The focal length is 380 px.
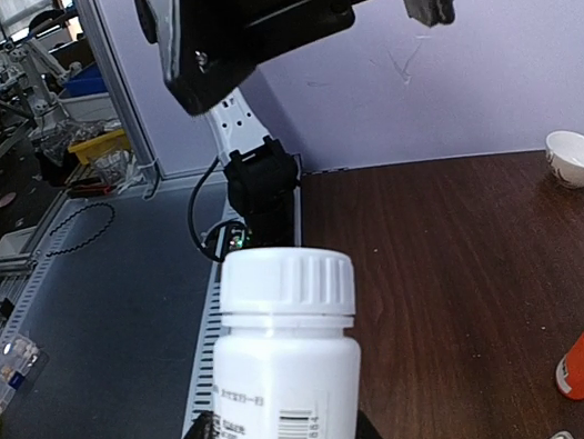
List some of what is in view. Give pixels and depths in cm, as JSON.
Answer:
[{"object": "capped white bottle", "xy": [285, 382], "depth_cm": 6.4}]

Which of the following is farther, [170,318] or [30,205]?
[30,205]

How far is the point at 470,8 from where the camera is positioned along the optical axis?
517 mm

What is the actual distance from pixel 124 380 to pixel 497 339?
0.443 meters

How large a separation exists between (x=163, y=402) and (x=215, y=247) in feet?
0.818

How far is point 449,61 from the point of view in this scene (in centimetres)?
58.1

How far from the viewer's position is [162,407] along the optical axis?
0.371 meters

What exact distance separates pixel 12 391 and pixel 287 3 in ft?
1.858

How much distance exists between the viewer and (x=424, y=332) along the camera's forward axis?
0.398m

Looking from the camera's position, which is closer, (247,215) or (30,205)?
(247,215)

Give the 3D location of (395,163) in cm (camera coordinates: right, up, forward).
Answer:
(18.6, 10.0, 65.6)

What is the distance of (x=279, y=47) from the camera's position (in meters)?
0.154

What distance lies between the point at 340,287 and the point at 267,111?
61.0 centimetres

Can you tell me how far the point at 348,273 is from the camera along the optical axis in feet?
0.249

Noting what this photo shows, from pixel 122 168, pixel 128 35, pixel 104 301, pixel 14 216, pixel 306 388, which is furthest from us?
pixel 14 216

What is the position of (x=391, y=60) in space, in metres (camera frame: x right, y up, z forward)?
(0.170, 0.269, 0.588)

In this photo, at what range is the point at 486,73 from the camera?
1.935 feet

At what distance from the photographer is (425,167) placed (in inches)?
24.86
